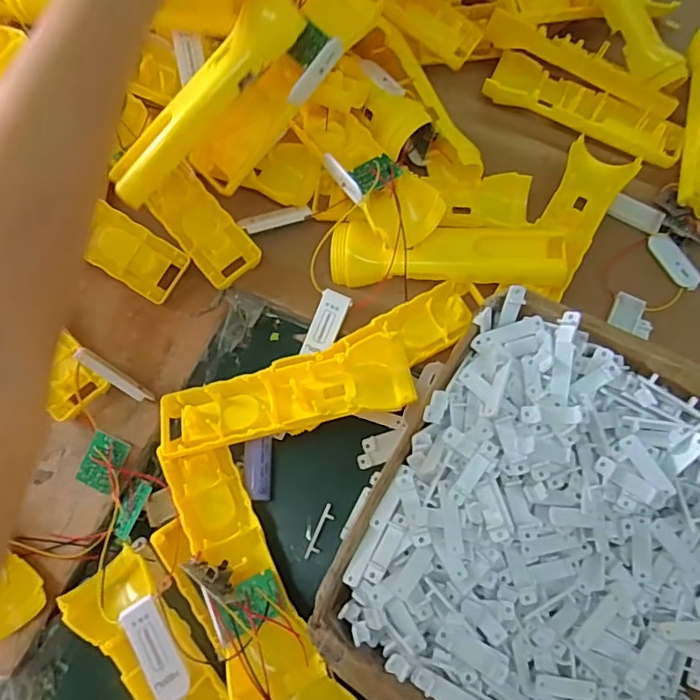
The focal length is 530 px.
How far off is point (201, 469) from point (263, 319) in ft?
0.39

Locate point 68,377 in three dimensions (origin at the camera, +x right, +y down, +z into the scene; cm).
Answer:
(-19.4, 1.9, 36.8)

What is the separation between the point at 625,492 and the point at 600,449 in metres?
0.03

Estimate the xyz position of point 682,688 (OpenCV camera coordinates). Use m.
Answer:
(0.178, 0.181, 0.284)

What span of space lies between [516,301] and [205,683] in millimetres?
288

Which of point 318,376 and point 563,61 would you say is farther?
point 563,61

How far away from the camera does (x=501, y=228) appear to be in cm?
38.6

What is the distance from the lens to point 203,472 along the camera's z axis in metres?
0.35

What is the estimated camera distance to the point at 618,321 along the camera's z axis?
38.4 cm

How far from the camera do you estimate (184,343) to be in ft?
1.29

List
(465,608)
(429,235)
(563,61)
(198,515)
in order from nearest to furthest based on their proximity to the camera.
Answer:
(465,608) → (198,515) → (429,235) → (563,61)

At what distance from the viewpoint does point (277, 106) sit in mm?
366

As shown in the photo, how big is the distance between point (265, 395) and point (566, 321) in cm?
18.8

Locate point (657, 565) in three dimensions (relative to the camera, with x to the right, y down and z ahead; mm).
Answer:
(169, 119, 293)

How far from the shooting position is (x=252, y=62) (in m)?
0.34

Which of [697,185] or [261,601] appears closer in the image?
[261,601]

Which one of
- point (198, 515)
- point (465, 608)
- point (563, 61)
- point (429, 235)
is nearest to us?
point (465, 608)

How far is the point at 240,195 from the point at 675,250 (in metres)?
0.33

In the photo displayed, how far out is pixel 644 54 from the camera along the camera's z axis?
0.42 meters

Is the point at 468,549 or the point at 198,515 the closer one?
the point at 468,549

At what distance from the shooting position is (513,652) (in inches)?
10.81

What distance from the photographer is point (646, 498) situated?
27.4 centimetres

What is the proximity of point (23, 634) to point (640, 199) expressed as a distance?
53.8cm
